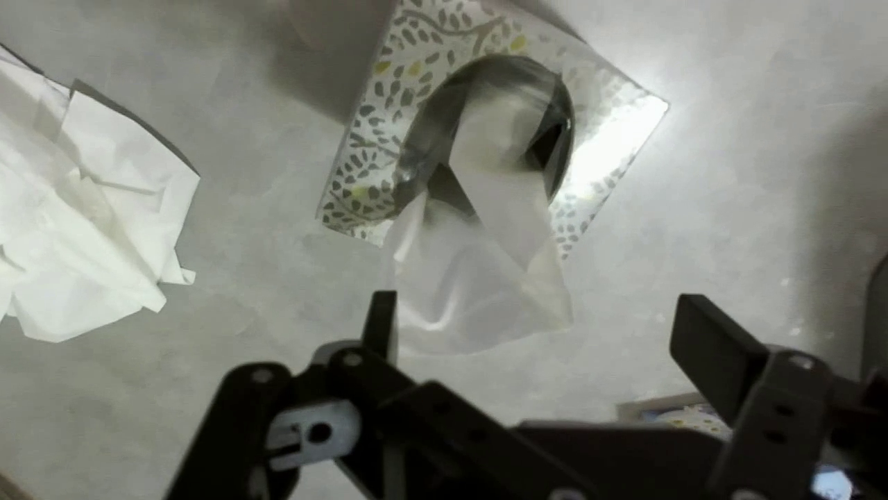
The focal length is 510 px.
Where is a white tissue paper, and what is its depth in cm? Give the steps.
Position in the image: (476, 278)
Opposite edges: (463, 111), (483, 349)
Apparent span = sqrt((483 - 463)^2 + (349 - 111)^2) = 239 px
Real span ≈ 9.4 cm
Depth = focal length * real span / apparent span = 510 * 9.4 / 239 = 20.1 cm
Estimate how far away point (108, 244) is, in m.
0.345
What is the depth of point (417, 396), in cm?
9.4
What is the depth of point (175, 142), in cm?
35.7
